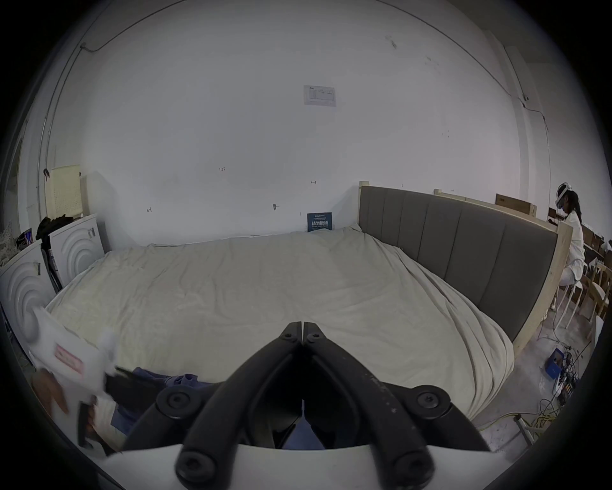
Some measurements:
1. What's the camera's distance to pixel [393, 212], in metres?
0.795 m
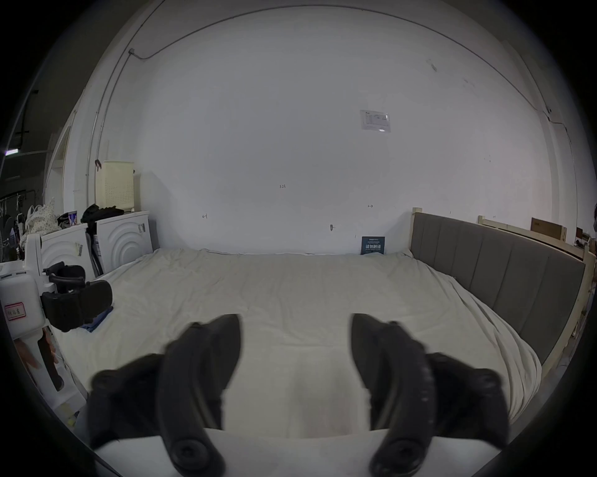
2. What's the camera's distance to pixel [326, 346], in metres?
0.400 m
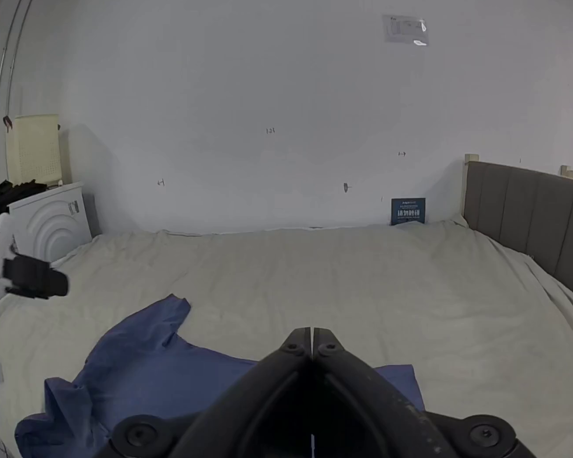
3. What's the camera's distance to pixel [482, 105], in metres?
0.878 m
